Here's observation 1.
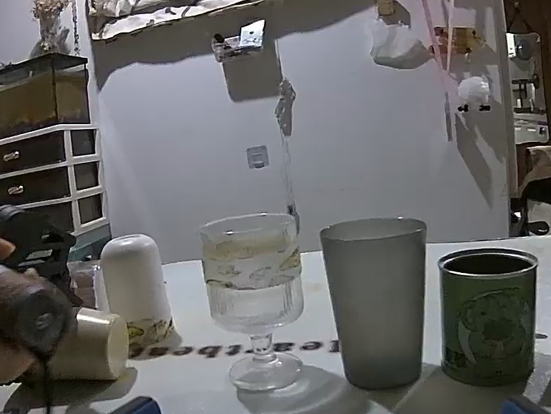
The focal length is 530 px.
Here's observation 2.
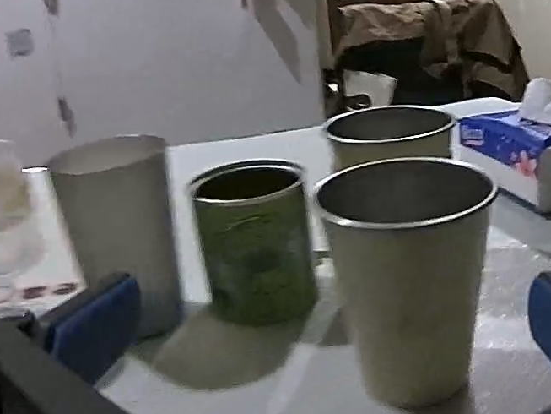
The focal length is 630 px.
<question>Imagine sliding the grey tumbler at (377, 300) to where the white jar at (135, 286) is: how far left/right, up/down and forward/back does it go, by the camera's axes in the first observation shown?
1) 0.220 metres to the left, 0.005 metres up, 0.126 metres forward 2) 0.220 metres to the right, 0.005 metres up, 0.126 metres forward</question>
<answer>1</answer>
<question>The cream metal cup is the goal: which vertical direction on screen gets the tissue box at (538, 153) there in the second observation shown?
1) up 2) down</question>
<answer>2</answer>
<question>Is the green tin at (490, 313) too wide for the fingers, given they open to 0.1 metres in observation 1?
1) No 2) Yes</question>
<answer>1</answer>
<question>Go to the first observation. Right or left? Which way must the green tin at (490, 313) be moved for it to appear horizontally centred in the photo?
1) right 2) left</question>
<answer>2</answer>
